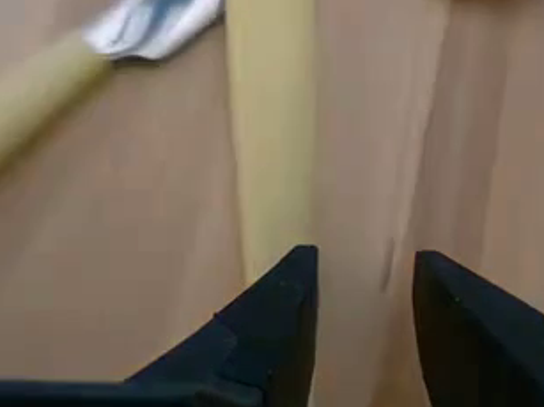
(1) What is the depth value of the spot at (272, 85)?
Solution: About 0.123 m.
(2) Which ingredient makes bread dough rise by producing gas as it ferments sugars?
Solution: Yeast
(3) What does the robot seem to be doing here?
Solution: Possibly reaching for a pale yellow handle-like object
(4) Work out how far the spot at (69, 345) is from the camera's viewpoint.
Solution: About 0.114 m.
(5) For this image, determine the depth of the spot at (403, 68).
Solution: About 0.128 m.
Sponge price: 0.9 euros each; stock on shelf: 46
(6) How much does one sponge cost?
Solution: 0.9 euros
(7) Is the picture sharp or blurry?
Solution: Blurry
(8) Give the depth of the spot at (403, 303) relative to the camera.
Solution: About 0.119 m.
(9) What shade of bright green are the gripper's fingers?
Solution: They're black, not green
